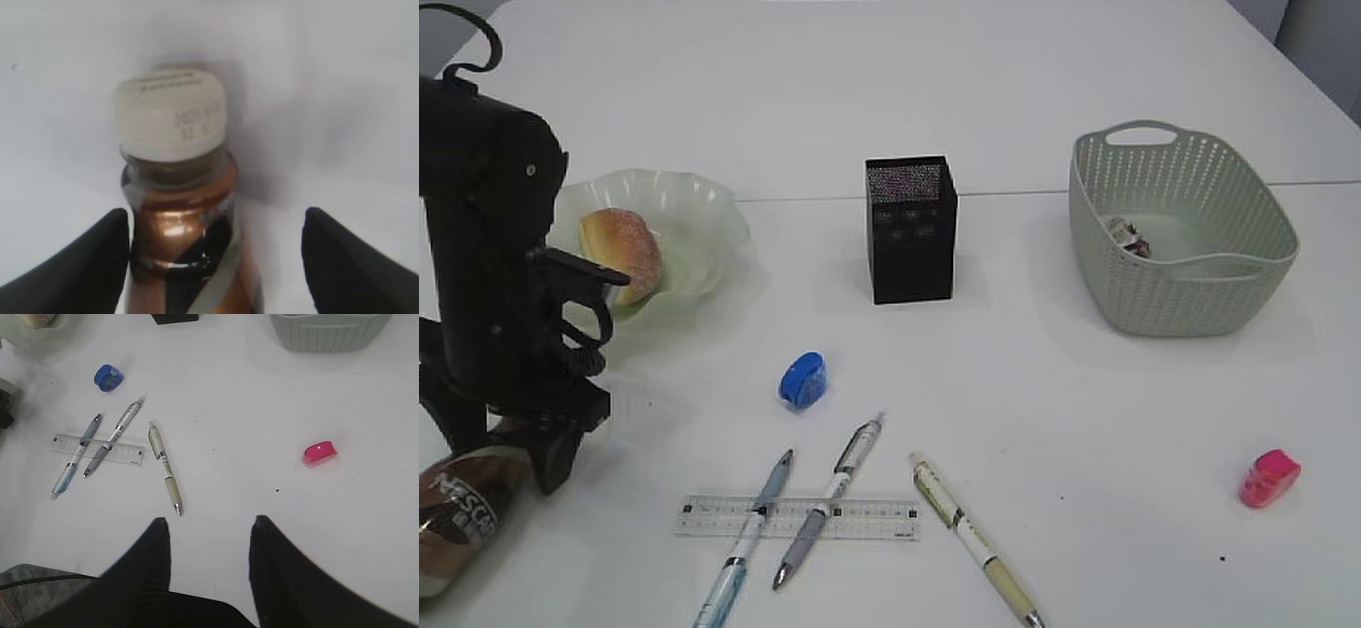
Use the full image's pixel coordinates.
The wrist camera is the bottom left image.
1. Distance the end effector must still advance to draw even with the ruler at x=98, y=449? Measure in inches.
13.9 inches
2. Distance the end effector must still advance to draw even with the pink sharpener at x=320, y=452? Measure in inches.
9.6 inches
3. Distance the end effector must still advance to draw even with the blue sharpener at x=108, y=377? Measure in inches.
15.8 inches
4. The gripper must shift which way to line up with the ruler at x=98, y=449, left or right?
Left
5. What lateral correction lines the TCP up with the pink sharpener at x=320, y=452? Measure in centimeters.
Right 13.7 centimeters
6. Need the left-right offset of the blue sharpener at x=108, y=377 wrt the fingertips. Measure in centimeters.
Left 14.3 centimeters
